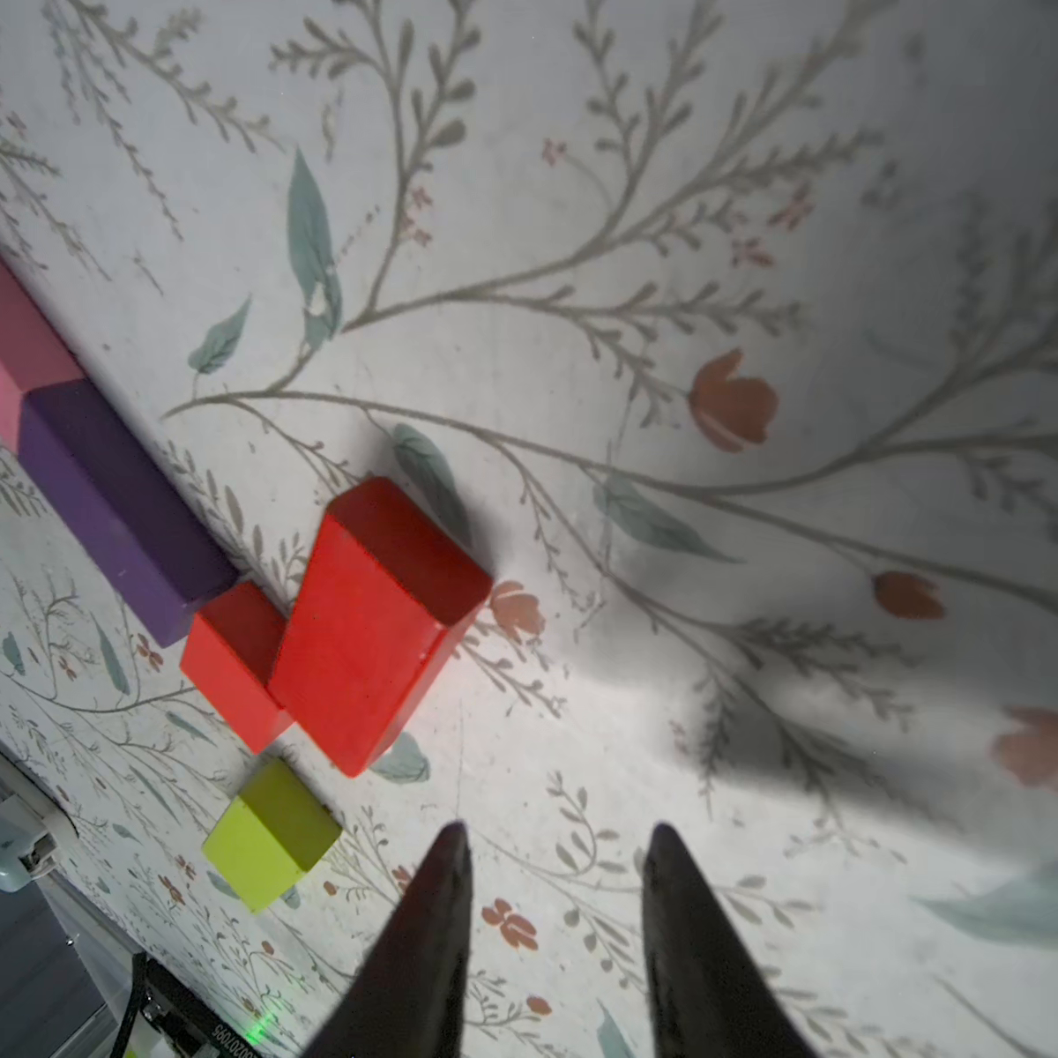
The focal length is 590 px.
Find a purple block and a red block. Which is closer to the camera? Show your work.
Purple block: pixel (133, 523), depth ≈ 14.1 cm
Red block: pixel (391, 585), depth ≈ 9.8 cm
Compare the depths: 9.8 < 14.1
Answer: red block
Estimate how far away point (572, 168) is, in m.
0.07
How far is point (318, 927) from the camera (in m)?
0.22
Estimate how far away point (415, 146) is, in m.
0.08
